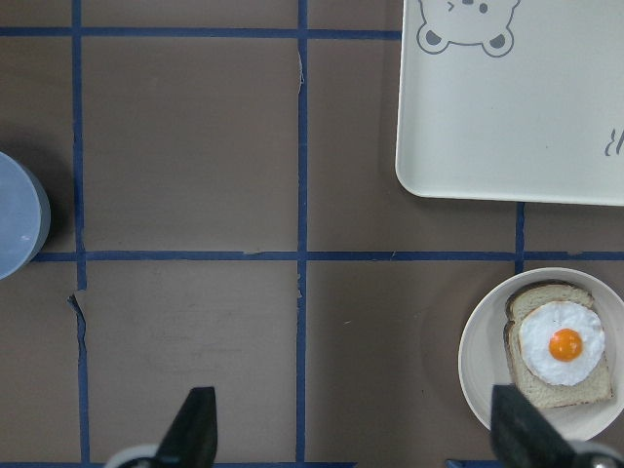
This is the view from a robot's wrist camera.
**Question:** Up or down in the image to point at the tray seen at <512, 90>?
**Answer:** Up.

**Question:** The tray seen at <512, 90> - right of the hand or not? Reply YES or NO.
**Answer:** YES.

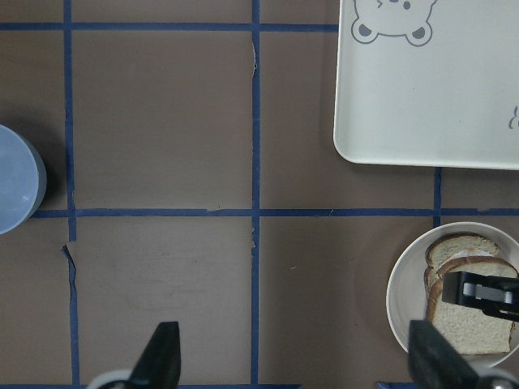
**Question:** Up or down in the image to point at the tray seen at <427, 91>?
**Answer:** Up.

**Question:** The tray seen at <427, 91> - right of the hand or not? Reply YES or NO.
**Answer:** YES.

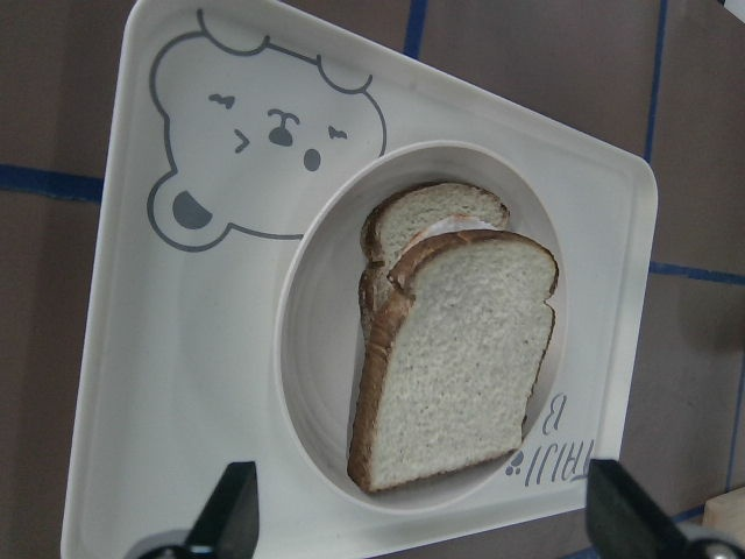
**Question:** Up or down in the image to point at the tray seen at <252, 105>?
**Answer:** Up.

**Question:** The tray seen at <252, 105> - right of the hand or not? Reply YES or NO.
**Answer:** NO.

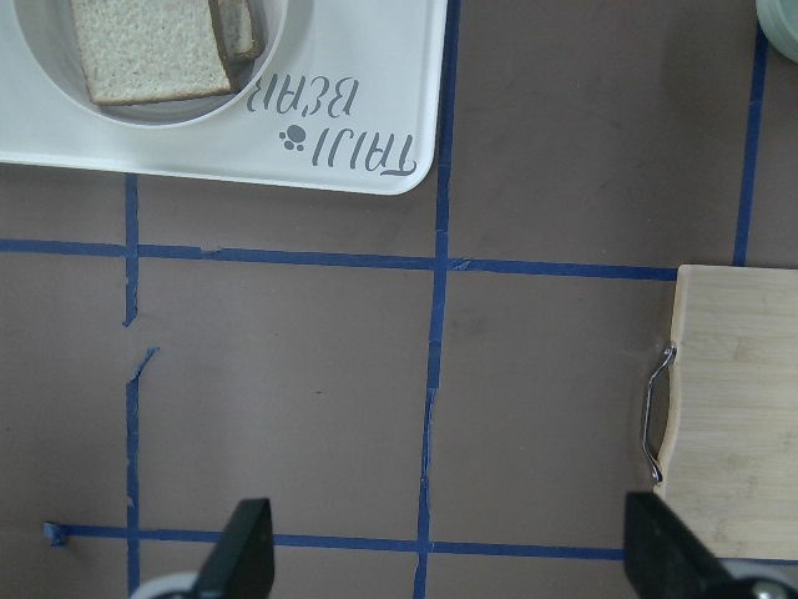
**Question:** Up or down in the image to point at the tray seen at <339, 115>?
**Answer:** Up.

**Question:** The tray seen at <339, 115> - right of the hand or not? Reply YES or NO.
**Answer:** NO.

